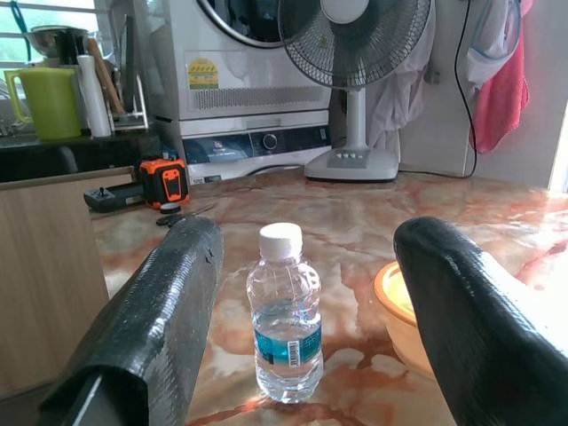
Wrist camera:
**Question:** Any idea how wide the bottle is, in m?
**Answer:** 0.05 m

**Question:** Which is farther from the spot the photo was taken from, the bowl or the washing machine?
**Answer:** the washing machine

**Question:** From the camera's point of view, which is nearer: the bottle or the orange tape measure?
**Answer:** the bottle

